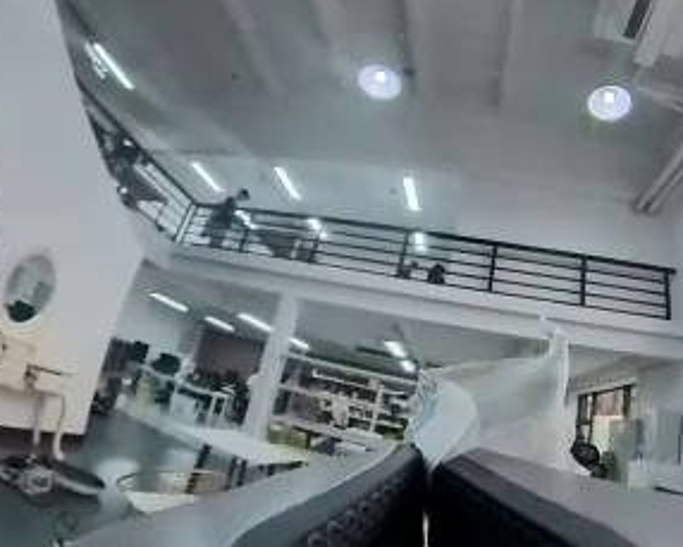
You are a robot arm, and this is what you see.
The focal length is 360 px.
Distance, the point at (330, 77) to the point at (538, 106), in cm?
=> 364.1cm or so.
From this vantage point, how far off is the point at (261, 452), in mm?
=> It's roughly 2341mm from the lens.
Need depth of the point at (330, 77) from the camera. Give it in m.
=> I'd say 6.074m.
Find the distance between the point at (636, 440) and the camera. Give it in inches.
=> 136.3in.
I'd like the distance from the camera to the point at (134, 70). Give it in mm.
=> About 6736mm from the camera.
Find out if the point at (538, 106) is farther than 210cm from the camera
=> Yes
